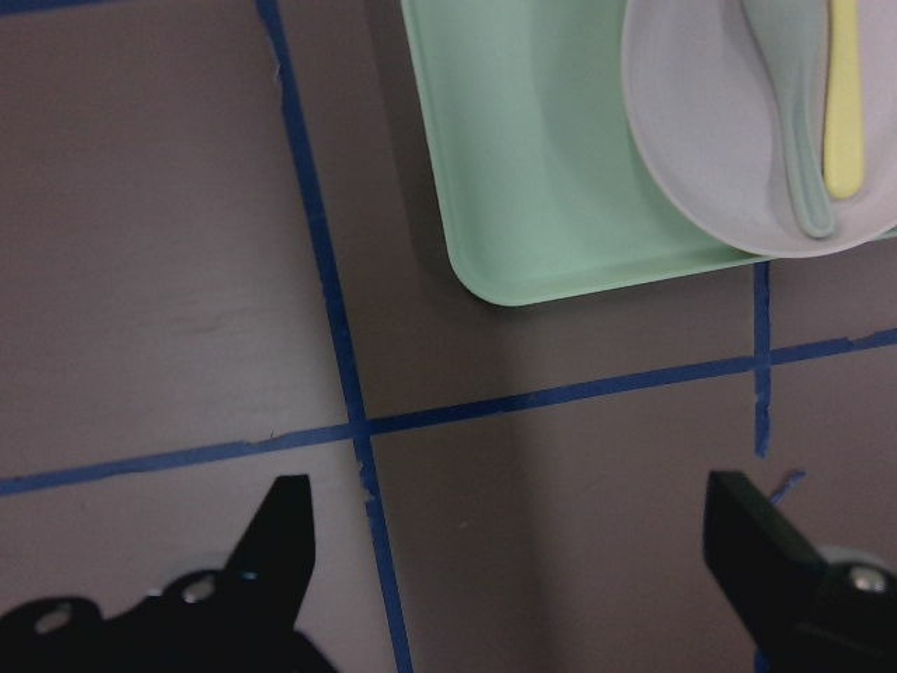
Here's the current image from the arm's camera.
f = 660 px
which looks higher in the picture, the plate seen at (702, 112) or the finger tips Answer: the plate seen at (702, 112)
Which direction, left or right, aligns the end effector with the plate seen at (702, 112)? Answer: right
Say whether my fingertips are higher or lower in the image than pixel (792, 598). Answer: higher
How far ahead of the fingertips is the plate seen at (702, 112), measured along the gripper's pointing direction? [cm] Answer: 21.1 centimeters
